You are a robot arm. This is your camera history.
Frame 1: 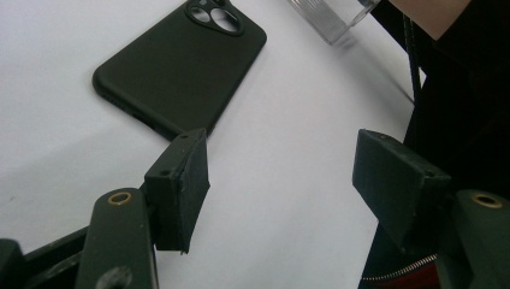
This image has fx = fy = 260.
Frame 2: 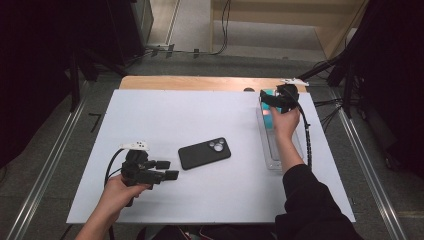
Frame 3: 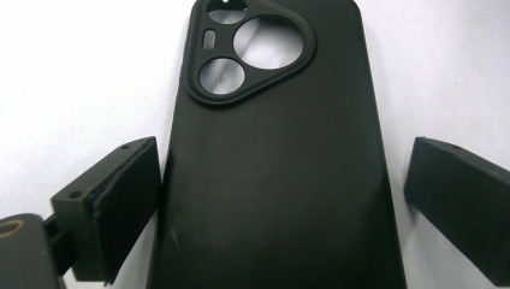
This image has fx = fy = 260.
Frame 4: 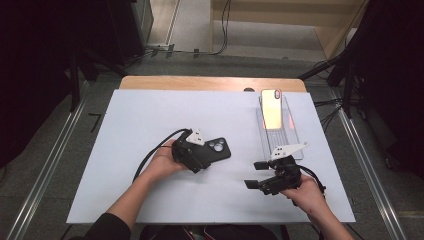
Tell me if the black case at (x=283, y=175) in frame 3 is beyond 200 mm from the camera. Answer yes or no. no
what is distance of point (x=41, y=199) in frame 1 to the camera 121 mm
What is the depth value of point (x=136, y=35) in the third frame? 127 mm
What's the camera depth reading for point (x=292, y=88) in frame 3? 100 mm
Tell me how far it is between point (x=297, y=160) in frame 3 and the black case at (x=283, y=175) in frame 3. 7 mm
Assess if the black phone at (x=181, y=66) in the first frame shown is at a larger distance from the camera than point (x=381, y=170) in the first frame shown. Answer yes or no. yes
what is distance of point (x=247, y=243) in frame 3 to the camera 81 mm
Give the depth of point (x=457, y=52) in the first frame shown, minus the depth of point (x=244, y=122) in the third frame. 193 mm
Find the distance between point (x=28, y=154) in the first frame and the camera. 126 mm
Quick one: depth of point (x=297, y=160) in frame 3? 90 mm
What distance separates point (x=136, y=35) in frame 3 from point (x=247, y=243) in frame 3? 111 mm
